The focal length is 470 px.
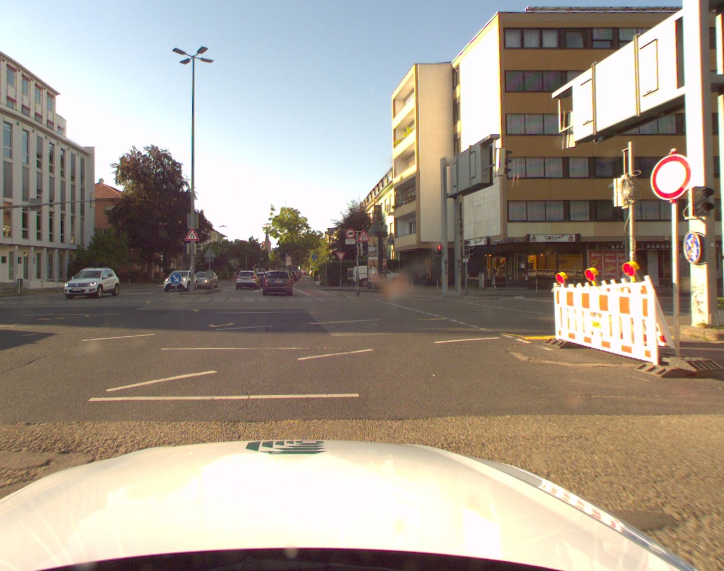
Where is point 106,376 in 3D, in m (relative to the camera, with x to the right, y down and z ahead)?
(-3.38, 1.19, 5.85)

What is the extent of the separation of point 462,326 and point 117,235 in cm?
5049

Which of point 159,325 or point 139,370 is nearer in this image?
point 139,370

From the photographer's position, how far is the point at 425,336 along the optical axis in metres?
10.1

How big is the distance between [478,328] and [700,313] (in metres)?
4.22

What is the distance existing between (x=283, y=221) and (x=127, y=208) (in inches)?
807

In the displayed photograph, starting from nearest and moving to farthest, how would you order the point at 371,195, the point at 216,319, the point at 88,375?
the point at 88,375, the point at 216,319, the point at 371,195

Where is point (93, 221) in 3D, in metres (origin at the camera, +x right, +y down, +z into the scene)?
(-32.92, -7.72, 53.22)

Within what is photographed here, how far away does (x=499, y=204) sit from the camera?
3308 cm

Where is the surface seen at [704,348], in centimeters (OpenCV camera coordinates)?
(556, 100, 912)

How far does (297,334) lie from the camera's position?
10.1 meters

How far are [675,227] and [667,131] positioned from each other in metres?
6.25

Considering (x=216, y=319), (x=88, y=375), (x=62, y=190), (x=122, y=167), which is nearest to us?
(x=88, y=375)

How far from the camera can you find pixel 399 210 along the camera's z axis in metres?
44.4

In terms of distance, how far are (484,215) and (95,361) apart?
31568mm

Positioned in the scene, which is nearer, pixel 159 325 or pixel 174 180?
pixel 159 325

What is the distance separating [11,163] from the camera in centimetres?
3793

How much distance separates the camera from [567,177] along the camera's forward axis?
3332cm

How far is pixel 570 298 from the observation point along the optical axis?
9.16m

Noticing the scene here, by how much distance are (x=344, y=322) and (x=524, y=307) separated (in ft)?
30.0

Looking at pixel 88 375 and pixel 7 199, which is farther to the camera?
pixel 7 199

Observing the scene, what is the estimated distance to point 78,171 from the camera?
50.5m

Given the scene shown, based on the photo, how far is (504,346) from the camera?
886 cm
